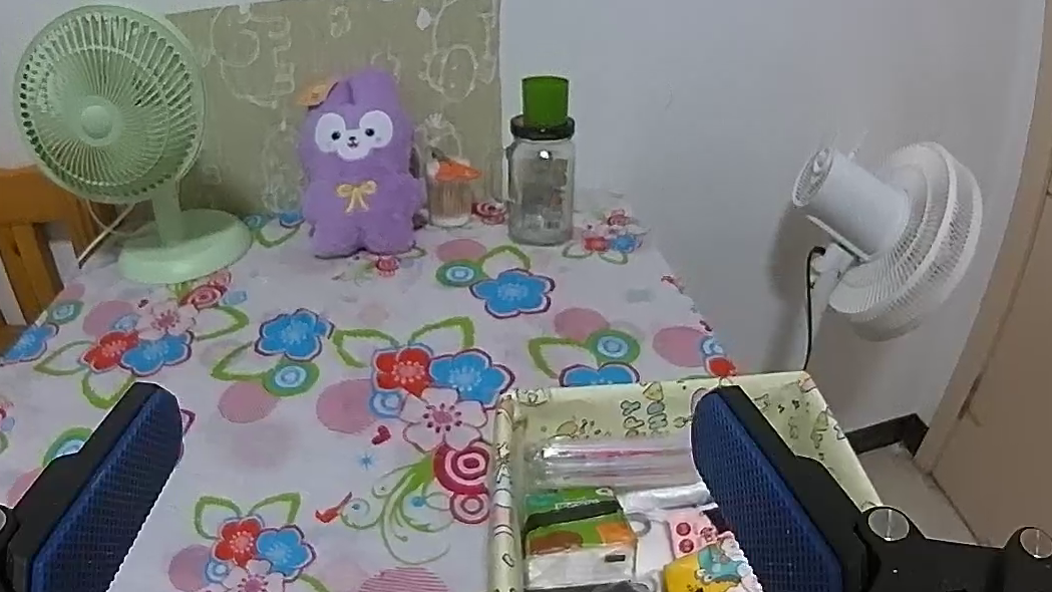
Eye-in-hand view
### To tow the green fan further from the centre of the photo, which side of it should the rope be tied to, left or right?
left

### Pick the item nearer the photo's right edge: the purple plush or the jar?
the jar

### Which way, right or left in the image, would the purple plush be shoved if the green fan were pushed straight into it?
right

